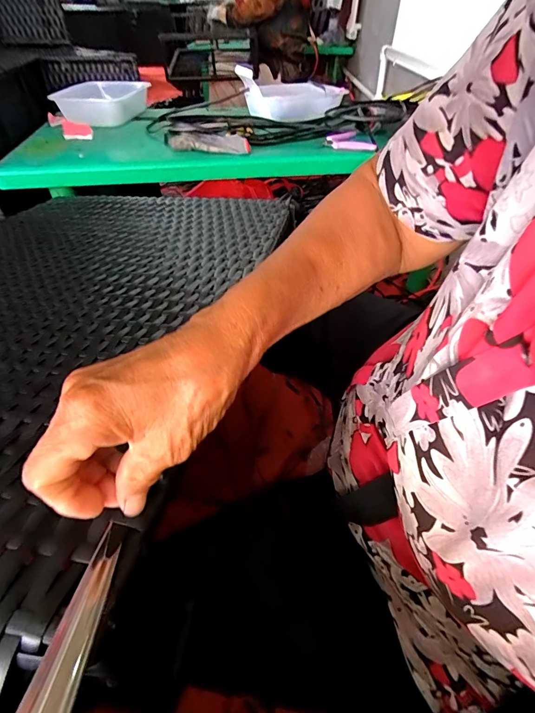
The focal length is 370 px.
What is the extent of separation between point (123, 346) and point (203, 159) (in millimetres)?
639

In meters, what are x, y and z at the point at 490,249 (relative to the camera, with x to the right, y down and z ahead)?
(0.118, -0.056, 0.195)

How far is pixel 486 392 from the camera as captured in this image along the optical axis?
18.3 cm

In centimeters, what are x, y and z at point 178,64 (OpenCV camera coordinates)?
(-48.8, -160.0, 202.0)

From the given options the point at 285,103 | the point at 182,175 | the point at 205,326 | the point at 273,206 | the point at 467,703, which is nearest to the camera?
the point at 205,326

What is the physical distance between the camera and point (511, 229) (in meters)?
0.183

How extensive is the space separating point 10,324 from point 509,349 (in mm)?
422

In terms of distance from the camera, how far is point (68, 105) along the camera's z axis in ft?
3.132

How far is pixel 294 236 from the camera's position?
0.268m

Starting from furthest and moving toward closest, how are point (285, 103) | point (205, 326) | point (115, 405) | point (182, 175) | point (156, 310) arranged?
point (285, 103), point (182, 175), point (156, 310), point (205, 326), point (115, 405)

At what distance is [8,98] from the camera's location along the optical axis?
867mm

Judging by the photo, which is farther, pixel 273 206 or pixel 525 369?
pixel 273 206

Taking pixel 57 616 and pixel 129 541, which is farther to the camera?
pixel 129 541

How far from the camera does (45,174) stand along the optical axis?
775 millimetres

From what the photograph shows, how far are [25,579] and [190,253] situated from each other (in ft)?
1.366

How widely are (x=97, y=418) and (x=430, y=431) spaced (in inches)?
6.91

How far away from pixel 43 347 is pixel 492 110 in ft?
1.242

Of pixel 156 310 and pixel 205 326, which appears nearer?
pixel 205 326

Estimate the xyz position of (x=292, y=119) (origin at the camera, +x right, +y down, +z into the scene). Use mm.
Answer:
(70, -659, 1022)

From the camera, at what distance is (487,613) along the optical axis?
18.8 centimetres

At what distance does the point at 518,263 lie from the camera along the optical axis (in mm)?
169

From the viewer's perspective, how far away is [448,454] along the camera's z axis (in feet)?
0.661

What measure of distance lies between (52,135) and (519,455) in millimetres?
1189
